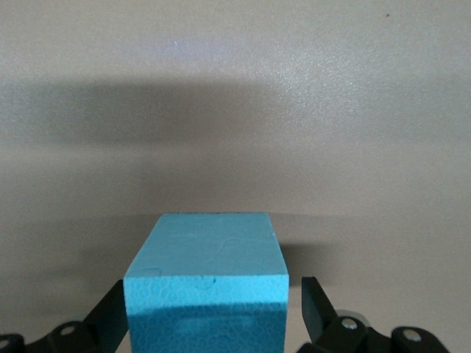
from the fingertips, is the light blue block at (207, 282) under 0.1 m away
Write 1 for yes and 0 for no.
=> 1
